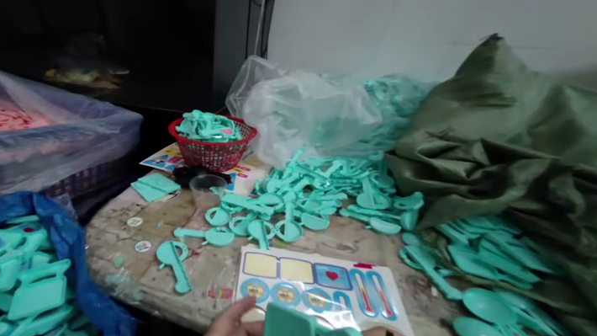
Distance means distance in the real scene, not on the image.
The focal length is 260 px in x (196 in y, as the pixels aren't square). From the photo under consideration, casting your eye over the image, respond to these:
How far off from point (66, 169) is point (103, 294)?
34.8 centimetres

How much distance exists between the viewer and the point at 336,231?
0.504m

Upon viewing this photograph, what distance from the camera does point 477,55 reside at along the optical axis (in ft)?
2.771

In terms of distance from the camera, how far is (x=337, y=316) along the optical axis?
14.10 inches

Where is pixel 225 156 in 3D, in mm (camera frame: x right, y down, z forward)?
(-150, -33, 532)

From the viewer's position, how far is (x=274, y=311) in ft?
0.769

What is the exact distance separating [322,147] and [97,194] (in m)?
0.724

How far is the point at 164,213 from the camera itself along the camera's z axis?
434 millimetres

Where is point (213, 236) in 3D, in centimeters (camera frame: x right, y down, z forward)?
(-13.8, 14.8, 41.5)

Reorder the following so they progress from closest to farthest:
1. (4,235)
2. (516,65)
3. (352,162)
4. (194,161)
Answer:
(4,235) < (194,161) < (352,162) < (516,65)

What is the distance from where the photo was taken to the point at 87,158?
482 mm

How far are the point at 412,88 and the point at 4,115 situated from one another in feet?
4.393

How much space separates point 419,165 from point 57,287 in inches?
24.45

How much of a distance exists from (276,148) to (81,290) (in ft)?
1.482

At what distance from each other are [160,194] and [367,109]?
0.535 metres

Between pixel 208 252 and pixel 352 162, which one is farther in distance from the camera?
pixel 352 162

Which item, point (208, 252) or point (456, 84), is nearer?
point (208, 252)

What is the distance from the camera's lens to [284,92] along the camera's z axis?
0.546 m

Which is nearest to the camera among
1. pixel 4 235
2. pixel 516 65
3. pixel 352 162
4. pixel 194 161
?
pixel 4 235

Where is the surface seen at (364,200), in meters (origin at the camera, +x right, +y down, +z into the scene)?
(0.117, 0.082, 0.568)

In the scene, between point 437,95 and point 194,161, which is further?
point 437,95

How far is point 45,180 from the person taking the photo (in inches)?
15.13

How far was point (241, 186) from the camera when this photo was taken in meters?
0.548
